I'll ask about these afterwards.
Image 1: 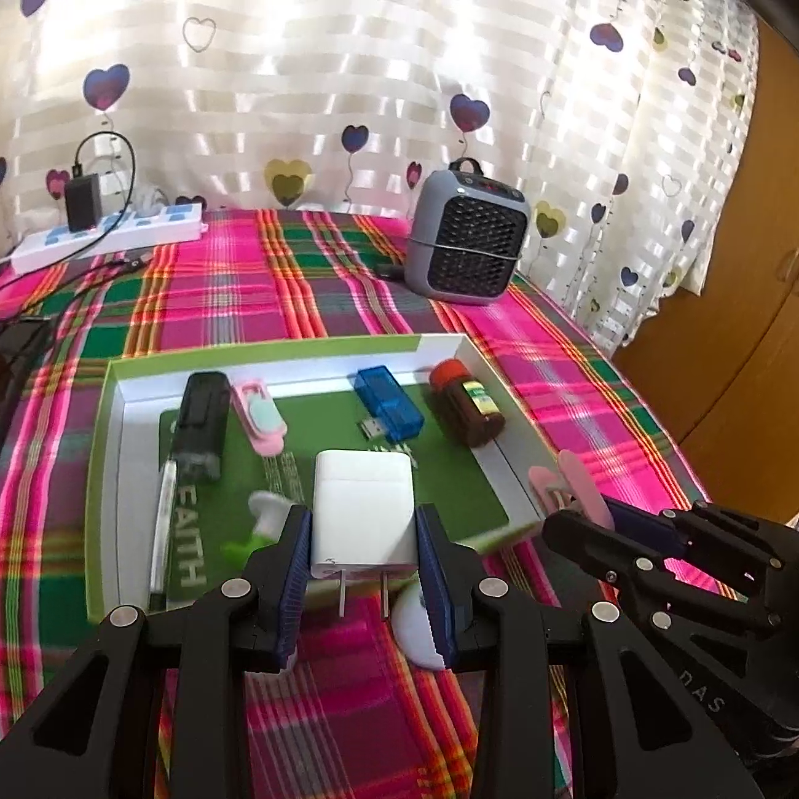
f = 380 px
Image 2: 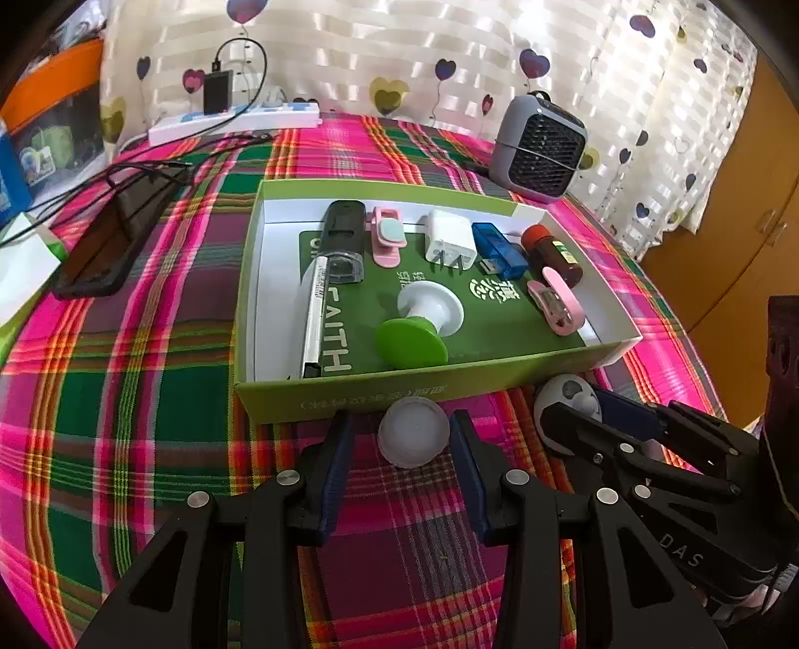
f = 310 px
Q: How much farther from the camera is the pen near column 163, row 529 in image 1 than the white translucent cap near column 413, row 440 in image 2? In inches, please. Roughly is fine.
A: 1 in
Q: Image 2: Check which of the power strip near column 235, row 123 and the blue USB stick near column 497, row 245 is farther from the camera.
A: the power strip
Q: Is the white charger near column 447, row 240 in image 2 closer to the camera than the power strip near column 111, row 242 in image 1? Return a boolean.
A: true
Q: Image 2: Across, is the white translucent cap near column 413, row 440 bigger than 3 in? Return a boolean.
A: false
